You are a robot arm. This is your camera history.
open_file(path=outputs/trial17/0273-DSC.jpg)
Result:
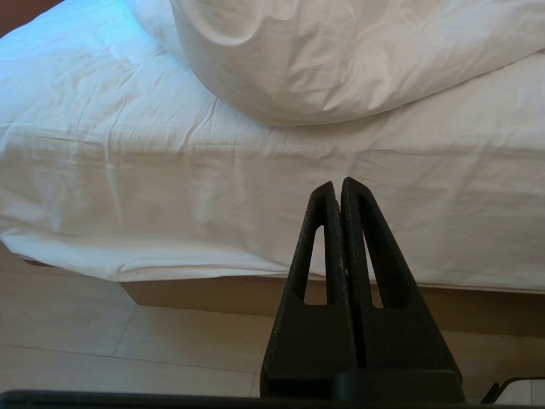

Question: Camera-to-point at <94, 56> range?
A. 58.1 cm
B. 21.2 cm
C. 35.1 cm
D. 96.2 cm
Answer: A.

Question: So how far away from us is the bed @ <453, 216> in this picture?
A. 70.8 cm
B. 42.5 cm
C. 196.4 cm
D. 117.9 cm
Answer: B.

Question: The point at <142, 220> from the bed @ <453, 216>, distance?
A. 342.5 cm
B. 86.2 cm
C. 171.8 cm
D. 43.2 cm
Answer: D.

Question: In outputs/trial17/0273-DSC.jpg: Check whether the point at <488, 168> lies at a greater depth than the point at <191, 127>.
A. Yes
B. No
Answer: B.

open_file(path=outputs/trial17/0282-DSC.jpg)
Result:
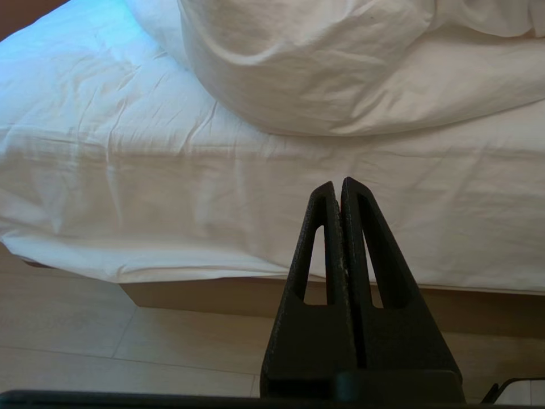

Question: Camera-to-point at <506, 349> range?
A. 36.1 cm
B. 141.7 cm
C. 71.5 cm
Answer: C.

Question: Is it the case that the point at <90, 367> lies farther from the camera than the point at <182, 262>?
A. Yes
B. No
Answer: A.

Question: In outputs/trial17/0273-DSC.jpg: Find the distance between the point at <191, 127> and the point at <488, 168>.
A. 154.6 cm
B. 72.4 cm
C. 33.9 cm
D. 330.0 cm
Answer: C.

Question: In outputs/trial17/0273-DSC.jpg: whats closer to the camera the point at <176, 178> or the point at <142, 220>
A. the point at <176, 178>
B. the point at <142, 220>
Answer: A.

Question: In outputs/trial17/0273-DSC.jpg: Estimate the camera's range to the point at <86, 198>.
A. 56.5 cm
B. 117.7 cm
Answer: A.

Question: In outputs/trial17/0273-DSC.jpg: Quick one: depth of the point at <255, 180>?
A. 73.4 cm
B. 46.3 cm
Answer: B.

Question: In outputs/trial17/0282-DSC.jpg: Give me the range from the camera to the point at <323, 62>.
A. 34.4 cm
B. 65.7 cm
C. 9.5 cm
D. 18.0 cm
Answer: A.

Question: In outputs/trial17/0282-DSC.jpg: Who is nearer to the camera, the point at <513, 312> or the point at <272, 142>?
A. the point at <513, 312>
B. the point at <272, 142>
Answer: B.

